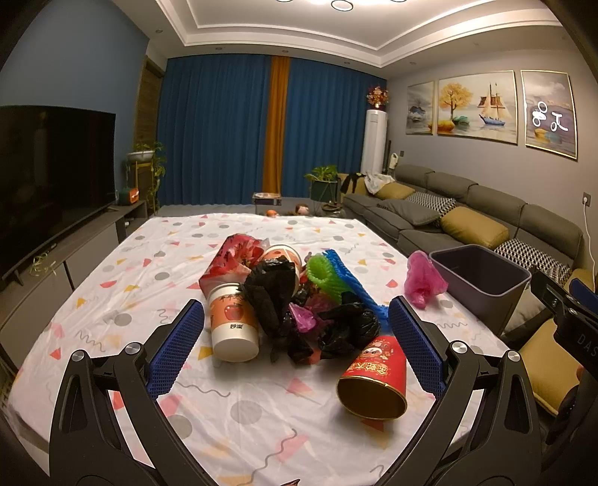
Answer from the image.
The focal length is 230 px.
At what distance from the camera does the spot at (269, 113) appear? Looks like 3003 millimetres.
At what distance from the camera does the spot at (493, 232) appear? Looks like 1265 millimetres.
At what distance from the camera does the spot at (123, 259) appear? Looks like 421 millimetres.
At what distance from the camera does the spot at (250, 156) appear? Looks like 3173 millimetres.
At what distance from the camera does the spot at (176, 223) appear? Looks like 669 millimetres.
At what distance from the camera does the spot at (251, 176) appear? Looks like 3286 millimetres.
